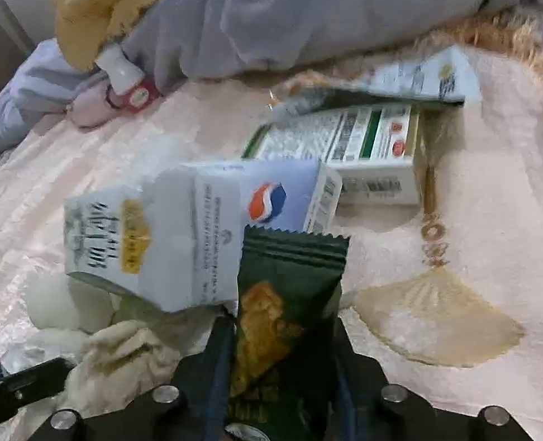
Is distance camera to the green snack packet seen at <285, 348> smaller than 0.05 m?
no
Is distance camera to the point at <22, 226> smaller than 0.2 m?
no
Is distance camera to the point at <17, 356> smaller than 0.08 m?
no
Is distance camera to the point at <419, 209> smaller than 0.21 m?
yes
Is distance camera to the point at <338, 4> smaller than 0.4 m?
yes
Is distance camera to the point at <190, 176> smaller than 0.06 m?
no
